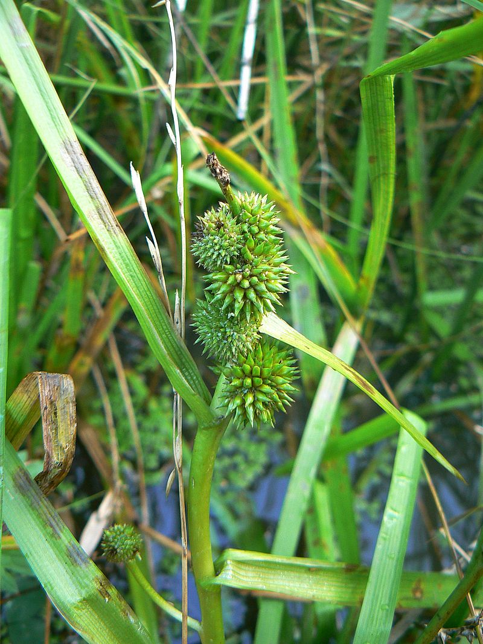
Width across the long narrow leaf located at (320, 579), please. I need it in cm.

1.1 cm.

How long is the brown dried stalk tip located at (223, 181) in reality in cm?

1.5 cm.

What's the spatial distance between the green plant stem located at (158, 597) and the thin dried stem located at (182, 334) in cm?

6.8 cm.

Which object lies further away from the lens, the brown dried stalk tip located at (223, 181) or the green plant stem located at (158, 597)?

The green plant stem.

Estimate the real-world distance between the brown dried stalk tip located at (223, 181) and the long narrow leaf located at (320, 579). I need it in cm.

11.0 cm.

